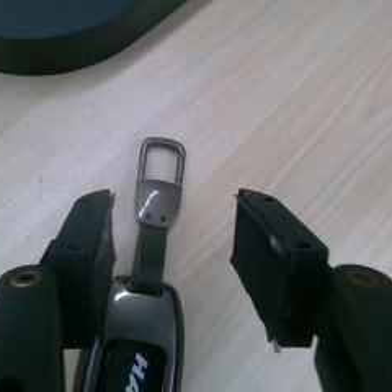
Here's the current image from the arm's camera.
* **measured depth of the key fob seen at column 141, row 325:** 13 cm.
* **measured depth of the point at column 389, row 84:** 21 cm.
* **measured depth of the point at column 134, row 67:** 17 cm.
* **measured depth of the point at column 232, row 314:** 16 cm.
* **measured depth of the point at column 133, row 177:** 16 cm.
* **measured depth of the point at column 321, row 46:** 21 cm.
